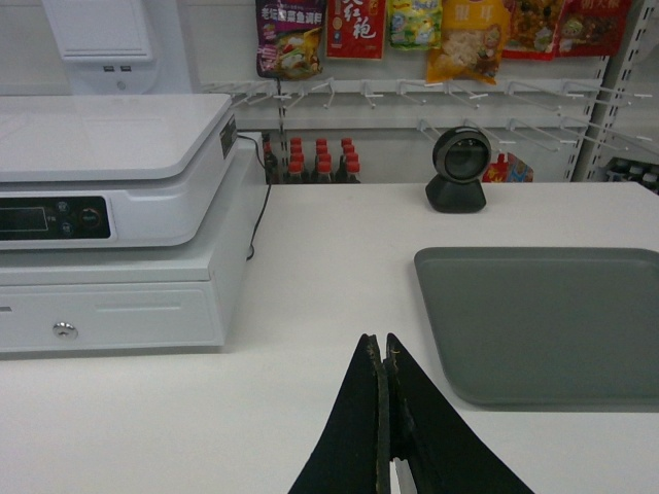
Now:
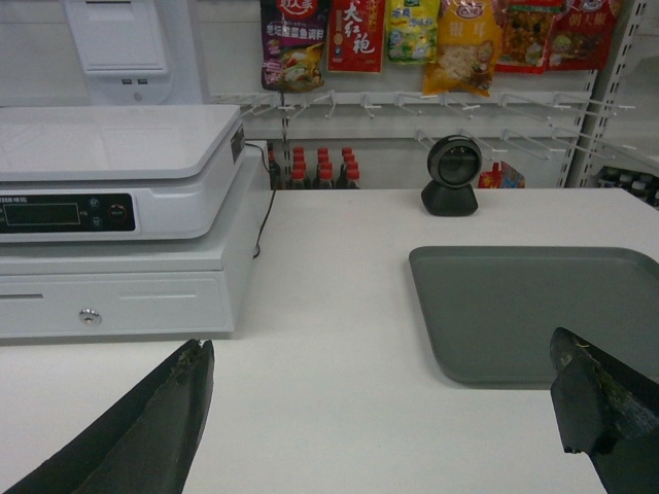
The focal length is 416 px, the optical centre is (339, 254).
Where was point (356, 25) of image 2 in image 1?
[357, 8]
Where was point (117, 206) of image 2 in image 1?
[90, 210]
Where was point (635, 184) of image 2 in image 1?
[646, 176]
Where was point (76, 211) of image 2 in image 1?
[43, 216]
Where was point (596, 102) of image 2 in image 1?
[607, 90]
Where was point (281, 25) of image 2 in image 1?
[277, 8]
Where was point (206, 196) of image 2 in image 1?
[190, 197]
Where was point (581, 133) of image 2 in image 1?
[590, 122]
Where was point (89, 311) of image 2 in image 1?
[63, 324]
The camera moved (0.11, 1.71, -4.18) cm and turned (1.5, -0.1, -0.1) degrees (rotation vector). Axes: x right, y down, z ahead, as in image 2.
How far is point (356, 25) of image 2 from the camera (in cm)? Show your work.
Match in image 1: (357, 8)
Lens distortion: small
Corrected for the turn = (357, 8) rotated by (-1.5, 0.1, 0.1) degrees = (358, 22)
Parallax in y = 22 - 25 = -3 px, too small to triangulate
Estimated depth ≈ 105.3 cm
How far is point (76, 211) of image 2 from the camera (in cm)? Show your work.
Match in image 1: (43, 216)
Lens distortion: small
Corrected for the turn = (43, 216) rotated by (-1.5, 0.1, 0.1) degrees = (45, 226)
Parallax in x = 45 - 76 = -31 px
Pixels from centre = 45 - 339 = -294 px
Depth = (focal length * move right - pixels from centre * move ahead) / parallax = (416 * 0.11 - (-294) * (-4.18)) / (-31) = (45.76 - 1228.92) / (-31) = -1183.16 / (-31) = 38.2 cm
